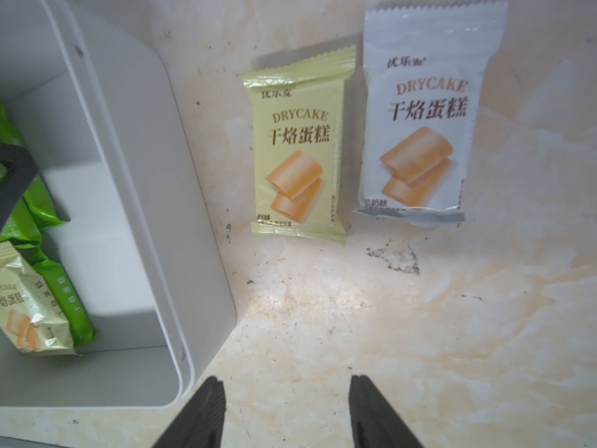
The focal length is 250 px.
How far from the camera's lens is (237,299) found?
16.8cm

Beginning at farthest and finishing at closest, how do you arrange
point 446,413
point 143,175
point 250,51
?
point 446,413
point 250,51
point 143,175

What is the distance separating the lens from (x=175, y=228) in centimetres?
12.2

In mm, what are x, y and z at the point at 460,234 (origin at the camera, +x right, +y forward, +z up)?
(83, 133, -5)

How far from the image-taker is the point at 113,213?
0.550ft

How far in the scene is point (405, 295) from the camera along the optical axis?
14.5cm

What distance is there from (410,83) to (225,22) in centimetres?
9.8

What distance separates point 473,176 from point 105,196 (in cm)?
21.9

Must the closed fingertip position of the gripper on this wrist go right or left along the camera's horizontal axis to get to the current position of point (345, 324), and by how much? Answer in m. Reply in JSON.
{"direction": "right", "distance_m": 0.032}

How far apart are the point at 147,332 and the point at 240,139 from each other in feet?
0.497

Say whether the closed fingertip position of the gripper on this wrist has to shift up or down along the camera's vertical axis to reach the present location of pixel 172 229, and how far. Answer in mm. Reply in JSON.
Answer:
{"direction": "up", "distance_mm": 52}

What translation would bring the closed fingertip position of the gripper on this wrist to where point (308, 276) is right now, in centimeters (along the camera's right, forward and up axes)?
(0.9, 6.1, 2.4)

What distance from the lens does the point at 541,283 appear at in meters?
0.131

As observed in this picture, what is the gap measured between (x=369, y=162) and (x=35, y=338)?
246mm

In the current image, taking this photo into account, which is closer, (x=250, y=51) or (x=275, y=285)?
(x=250, y=51)

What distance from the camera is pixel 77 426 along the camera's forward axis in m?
0.237

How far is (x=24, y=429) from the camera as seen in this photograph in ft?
0.852

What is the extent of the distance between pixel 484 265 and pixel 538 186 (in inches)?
1.61

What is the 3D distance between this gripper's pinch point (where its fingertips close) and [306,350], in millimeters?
77

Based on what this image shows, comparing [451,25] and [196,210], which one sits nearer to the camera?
[451,25]

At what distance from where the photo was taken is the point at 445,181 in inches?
4.50

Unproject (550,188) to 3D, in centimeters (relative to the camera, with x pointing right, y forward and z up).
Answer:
(11.6, 12.2, 1.5)

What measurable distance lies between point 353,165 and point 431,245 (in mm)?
57

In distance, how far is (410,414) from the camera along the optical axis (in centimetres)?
16.1

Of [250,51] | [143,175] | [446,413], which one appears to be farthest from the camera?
[446,413]

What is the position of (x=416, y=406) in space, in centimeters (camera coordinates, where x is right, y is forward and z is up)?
(7.5, 15.9, -10.9)
